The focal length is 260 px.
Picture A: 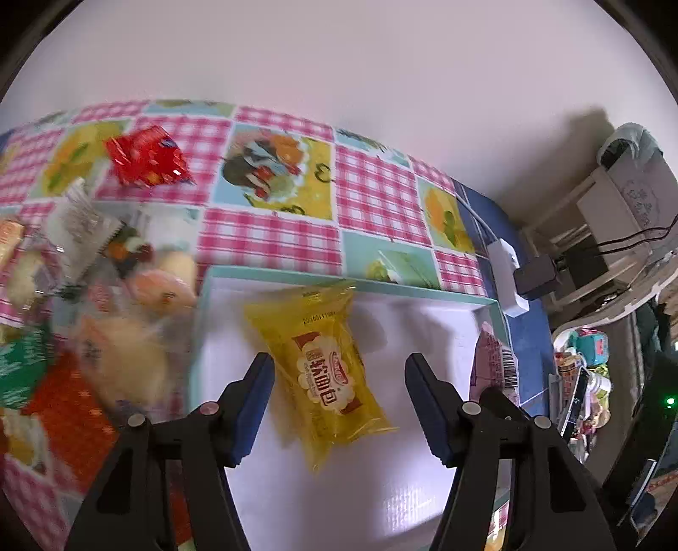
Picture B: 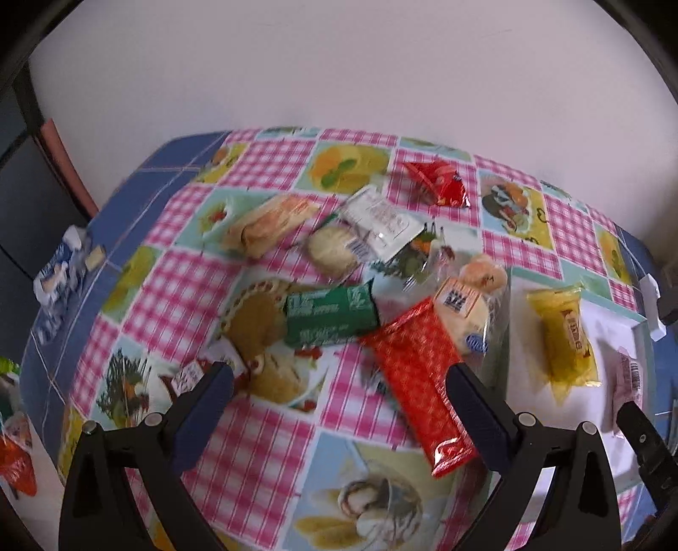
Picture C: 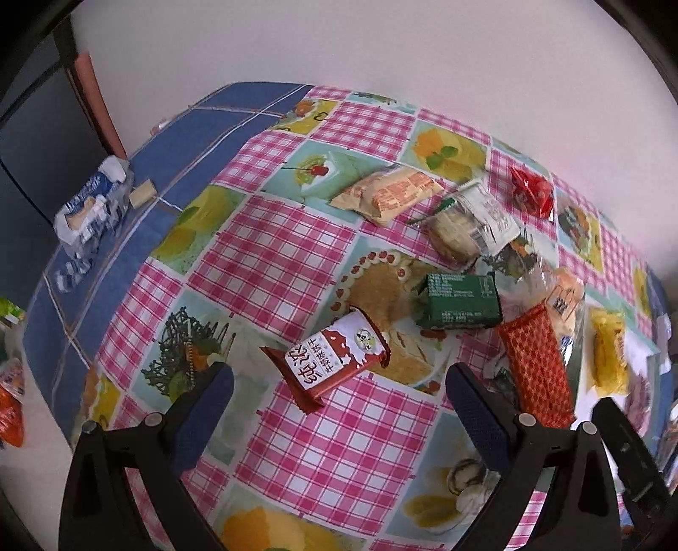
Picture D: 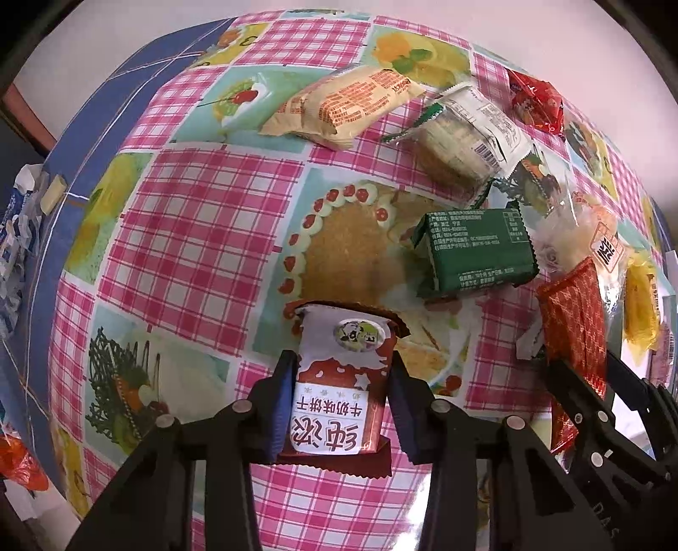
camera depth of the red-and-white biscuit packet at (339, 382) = 3.9 in
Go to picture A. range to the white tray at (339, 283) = 7.2 in
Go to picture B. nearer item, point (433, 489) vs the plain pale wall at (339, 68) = Point (433, 489)
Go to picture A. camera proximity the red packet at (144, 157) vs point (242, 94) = The red packet at (144, 157)
